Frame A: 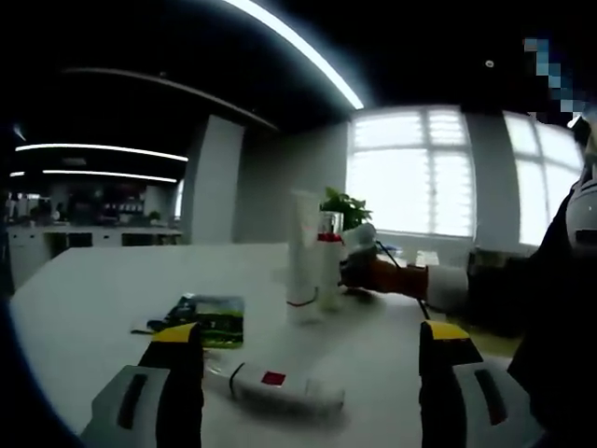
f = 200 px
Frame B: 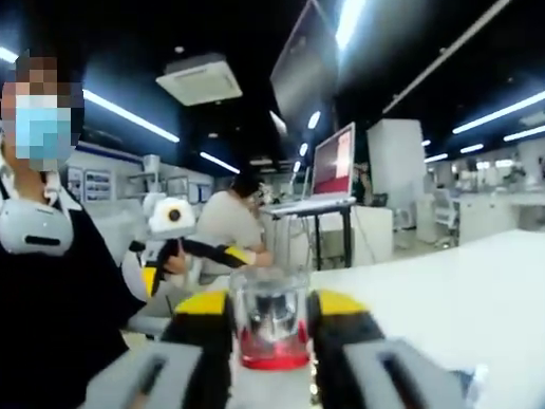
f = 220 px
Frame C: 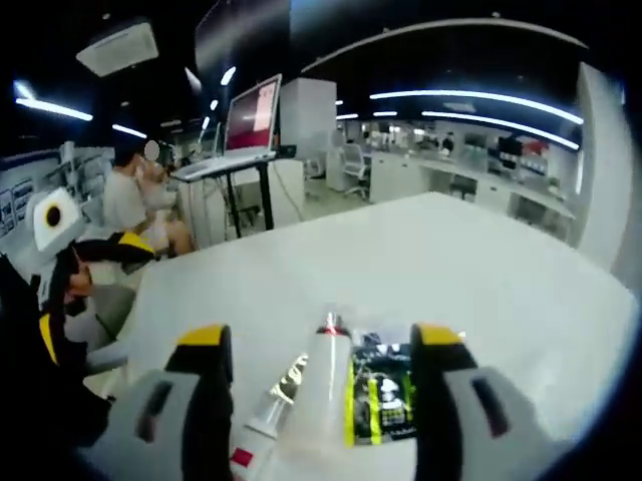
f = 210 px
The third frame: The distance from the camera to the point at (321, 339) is 0.19 metres.
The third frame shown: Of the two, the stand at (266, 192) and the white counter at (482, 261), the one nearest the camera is the white counter.
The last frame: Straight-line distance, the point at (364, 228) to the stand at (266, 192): 0.42 metres.
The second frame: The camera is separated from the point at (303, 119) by 0.89 metres.
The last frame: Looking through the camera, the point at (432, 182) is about 2.52 metres away.
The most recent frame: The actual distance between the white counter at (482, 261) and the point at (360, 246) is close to 0.28 metres.
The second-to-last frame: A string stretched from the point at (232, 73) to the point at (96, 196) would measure 4.53 metres.
